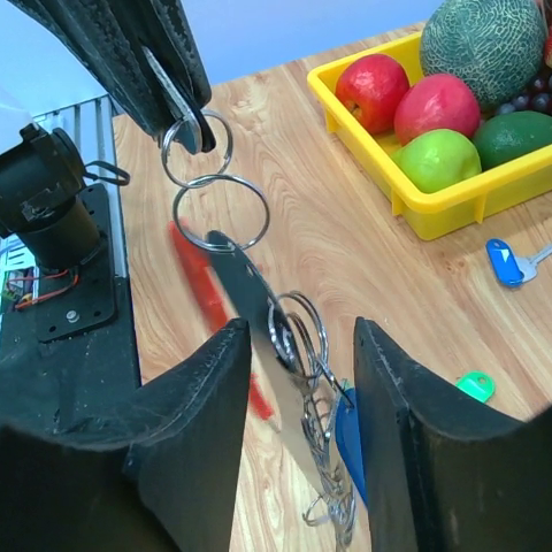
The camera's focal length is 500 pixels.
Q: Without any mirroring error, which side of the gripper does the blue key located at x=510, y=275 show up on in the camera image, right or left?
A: right
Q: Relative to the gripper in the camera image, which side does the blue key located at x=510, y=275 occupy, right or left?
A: right
